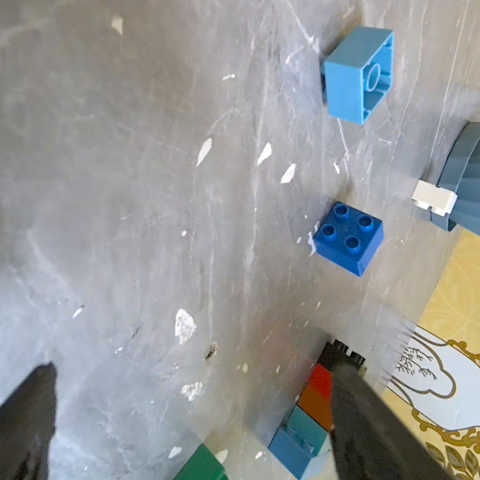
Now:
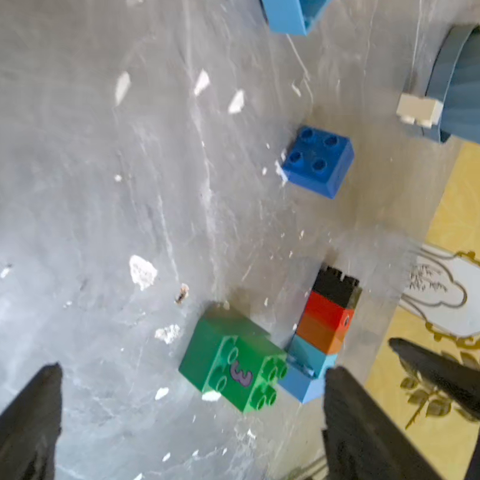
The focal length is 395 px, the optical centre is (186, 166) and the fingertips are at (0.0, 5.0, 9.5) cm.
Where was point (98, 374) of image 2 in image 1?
[127, 425]
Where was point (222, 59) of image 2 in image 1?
[285, 133]
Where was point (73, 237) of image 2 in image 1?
[137, 285]
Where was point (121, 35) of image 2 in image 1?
[213, 105]
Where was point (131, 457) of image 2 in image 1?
out of view
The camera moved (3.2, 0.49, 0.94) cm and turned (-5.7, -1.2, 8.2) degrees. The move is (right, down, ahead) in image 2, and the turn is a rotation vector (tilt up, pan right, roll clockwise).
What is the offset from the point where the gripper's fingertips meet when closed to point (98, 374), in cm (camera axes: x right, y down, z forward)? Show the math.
In image 1: (127, 425)
Lens distortion: small
With the camera's turn undone = (127, 425) rotated by (5.7, 1.2, -8.2) degrees = (171, 376)
Disparity in x = 171 - 98 = 73 px
Pixels from centre = 171 - 186 = -15 px
Depth = (focal length * move right - pixels from centre * move ahead) / disparity = (395 * 3.2 - (-15) * 0.94) / 73 = (1264 - (-14.1)) / 73 = 1278.1 / 73 = 17.5 cm
Right of the camera ~ -3.9 cm
Down from the camera ~ 8.6 cm
From the fingertips = (right, down, depth) - fingertips = (-3.9, 8.6, 17.5) - (0.0, 5.0, 9.5) = (-3.9, 3.6, 8.0) cm
Between the fingers? no
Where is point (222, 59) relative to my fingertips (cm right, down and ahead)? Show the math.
In image 1: (285, 133)
Lens distortion: small
With the camera's turn undone = (285, 133) rotated by (5.7, 1.2, -8.2) degrees = (287, 78)
Disparity in x = 287 - 222 = 65 px
Pixels from centre = 287 - 186 = 101 px
Depth = (focal length * move right - pixels from centre * move ahead) / disparity = (395 * 3.2 - 101 * 0.94) / 65 = (1264 - 94.94) / 65 = 1169.06 / 65 = 18.0 cm
Right of the camera ~ 1.6 cm
Down from the camera ~ -4.6 cm
From the fingertips = (right, down, depth) - fingertips = (1.6, -4.6, 18.0) - (0.0, 5.0, 9.5) = (1.6, -9.6, 8.5) cm
Between the fingers? no
